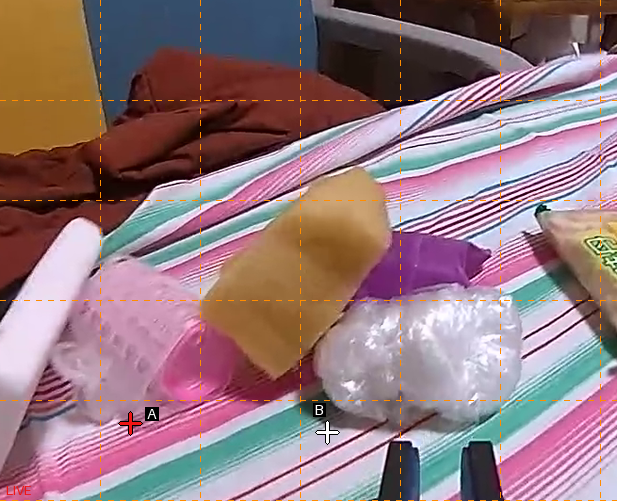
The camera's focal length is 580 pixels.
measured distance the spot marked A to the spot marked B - 7.4 cm
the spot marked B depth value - 19.0 cm
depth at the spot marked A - 20.1 cm
